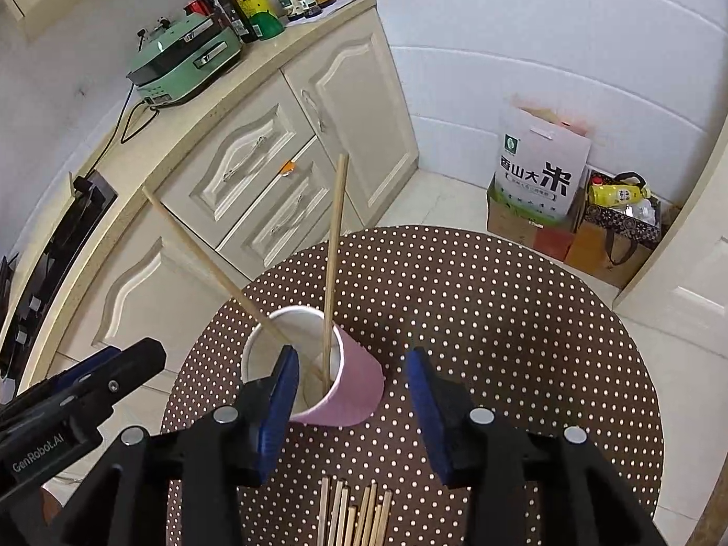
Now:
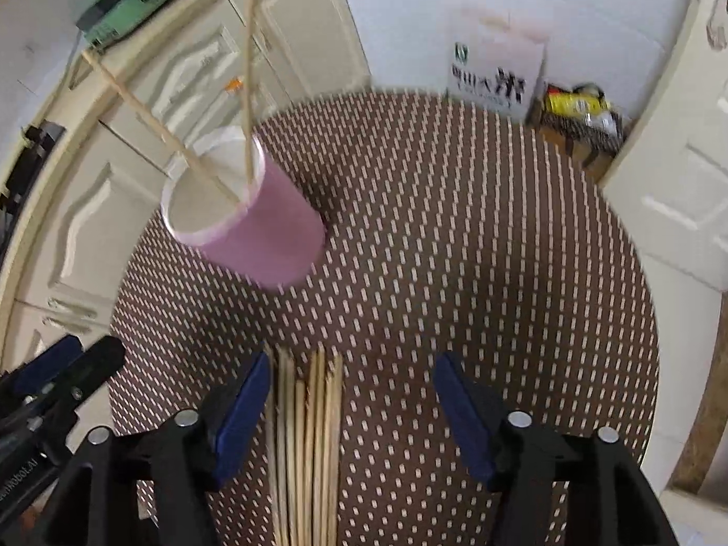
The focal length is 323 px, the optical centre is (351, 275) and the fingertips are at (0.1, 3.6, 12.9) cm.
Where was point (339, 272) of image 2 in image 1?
[395, 419]
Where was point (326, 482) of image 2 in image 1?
out of view
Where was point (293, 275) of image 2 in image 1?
[353, 421]
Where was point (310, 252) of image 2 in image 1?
[370, 404]
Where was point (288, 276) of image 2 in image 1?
[348, 422]
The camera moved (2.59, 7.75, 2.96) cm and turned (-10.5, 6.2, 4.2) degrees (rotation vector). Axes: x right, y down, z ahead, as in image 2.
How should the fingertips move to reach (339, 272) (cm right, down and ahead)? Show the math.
In image 1: (395, 419)
Lens distortion: too large to triangulate
Depth: about 25.5 cm
Right of the camera = (x - centre x) * depth / focal length = (339 - 351) * 25.5 / 323 = -0.9 cm
Down from the camera = (y - centre y) * depth / focal length = (272 - 275) * 25.5 / 323 = -0.2 cm
From the fingertips = (right, down, depth) - fingertips = (-0.9, -0.2, 25.5) - (0.1, 3.6, 12.9) = (-1.0, -3.8, 12.6) cm
Between the fingers? no
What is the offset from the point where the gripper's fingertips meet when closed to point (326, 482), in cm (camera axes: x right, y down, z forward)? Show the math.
In image 1: out of view, so can't triangulate
Depth: about 20.5 cm
Right of the camera: about -1.9 cm
Down from the camera: about 15.5 cm
From the fingertips = (right, down, depth) - fingertips = (-1.9, 15.5, 20.5) - (0.1, 3.6, 12.9) = (-2.0, 11.9, 7.6) cm
Between the fingers? no
